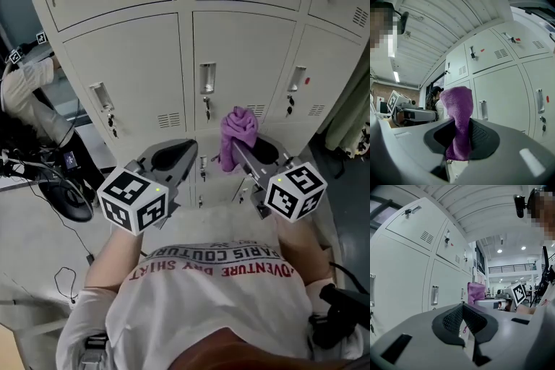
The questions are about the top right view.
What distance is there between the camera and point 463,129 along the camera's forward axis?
0.265 ft

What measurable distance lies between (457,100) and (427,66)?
2.80m

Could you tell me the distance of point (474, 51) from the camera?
0.36 m

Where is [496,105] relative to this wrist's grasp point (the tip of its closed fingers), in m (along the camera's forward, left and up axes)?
(0.132, -0.175, -0.012)

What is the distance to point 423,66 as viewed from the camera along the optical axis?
2.02 m

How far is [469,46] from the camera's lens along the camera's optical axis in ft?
1.34

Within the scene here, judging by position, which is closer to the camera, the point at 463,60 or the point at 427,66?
the point at 463,60

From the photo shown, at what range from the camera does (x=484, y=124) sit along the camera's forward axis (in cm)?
7.2

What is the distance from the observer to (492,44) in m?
0.28

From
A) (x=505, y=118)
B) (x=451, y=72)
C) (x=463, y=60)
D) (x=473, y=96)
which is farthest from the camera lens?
(x=451, y=72)

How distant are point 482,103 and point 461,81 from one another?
21.7cm

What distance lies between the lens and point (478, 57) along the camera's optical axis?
33.4cm

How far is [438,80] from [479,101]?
2673 mm

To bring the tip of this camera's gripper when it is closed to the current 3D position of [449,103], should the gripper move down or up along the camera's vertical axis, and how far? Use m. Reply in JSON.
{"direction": "up", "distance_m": 0.032}

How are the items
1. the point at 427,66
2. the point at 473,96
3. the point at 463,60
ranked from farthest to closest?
1. the point at 427,66
2. the point at 463,60
3. the point at 473,96

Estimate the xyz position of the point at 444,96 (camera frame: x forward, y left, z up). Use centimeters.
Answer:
(9.7, 3.2, -0.6)

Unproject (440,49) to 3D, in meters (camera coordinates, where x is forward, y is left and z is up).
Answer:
(1.441, 0.721, 1.395)

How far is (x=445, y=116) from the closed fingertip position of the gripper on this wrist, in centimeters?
41.8

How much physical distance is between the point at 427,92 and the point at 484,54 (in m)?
4.23

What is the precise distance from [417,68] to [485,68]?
3.04 meters

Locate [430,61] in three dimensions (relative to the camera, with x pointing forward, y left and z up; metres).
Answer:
(1.876, 1.311, 1.239)

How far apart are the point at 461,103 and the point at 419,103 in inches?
196.74

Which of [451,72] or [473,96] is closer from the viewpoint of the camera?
[473,96]

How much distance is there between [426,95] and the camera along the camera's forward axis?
350.4cm

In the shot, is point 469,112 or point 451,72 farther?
point 451,72

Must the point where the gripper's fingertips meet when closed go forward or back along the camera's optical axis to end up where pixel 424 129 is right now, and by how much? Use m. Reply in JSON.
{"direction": "back", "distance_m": 0.056}

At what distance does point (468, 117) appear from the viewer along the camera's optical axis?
8.8 centimetres
